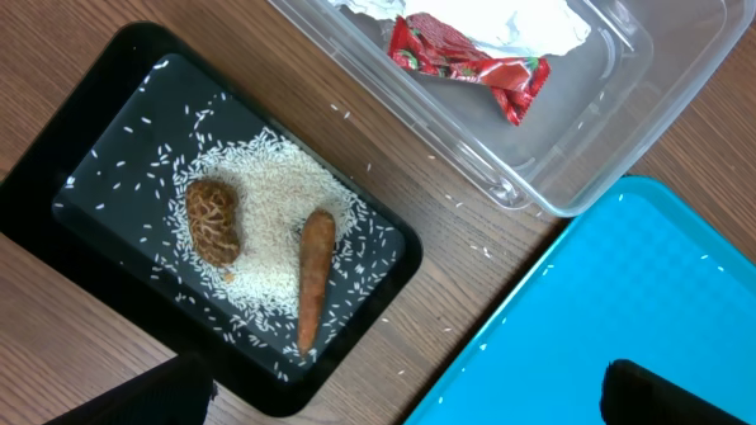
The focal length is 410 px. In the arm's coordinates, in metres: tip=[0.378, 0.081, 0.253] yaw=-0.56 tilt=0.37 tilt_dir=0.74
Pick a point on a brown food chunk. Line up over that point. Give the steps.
Brown food chunk: at (209, 196)
Where the gripper would land: (374, 240)
Gap right in the picture ~ -0.124 m
Gap up in the picture ~ 0.037 m
Picture right, in the arm's axes = (cos(yaw), sin(yaw)) = (cos(-0.56), sin(-0.56)) = (0.847, -0.531)
Picture up, in the arm's axes = (-sin(yaw), cos(yaw)) = (0.531, 0.847)
Move = gap right * picture right + gap up * picture up = -0.124 * (0.847, -0.531) + 0.037 * (0.531, 0.847) = (-0.085, 0.097) m
New position = tip + move = (0.378, 0.081) + (-0.085, 0.097) = (0.293, 0.178) m
Distance to move = sqrt((-0.085)**2 + 0.097**2) = 0.129 m
Already lined up (within 0.02 m)? 0.129 >= 0.02, so no
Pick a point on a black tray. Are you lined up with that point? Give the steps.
Black tray: at (147, 78)
Where the gripper would land: (374, 240)
Gap right in the picture ~ -0.175 m
Gap up in the picture ~ 0.128 m
Picture right, in the arm's axes = (cos(yaw), sin(yaw)) = (cos(-0.56), sin(-0.56)) = (0.847, -0.531)
Picture up, in the arm's axes = (-sin(yaw), cos(yaw)) = (0.531, 0.847)
Move = gap right * picture right + gap up * picture up = -0.175 * (0.847, -0.531) + 0.128 * (0.531, 0.847) = (-0.080, 0.201) m
New position = tip + move = (0.378, 0.081) + (-0.080, 0.201) = (0.298, 0.282) m
Distance to move = sqrt((-0.080)**2 + 0.201**2) = 0.216 m
Lined up (within 0.02 m)? 0.216 >= 0.02, so no
